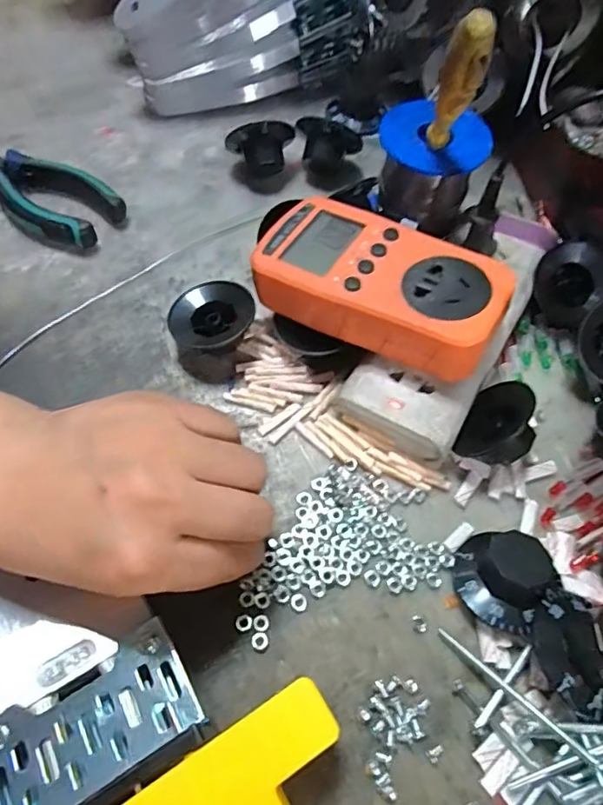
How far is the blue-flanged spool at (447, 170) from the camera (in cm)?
32.9
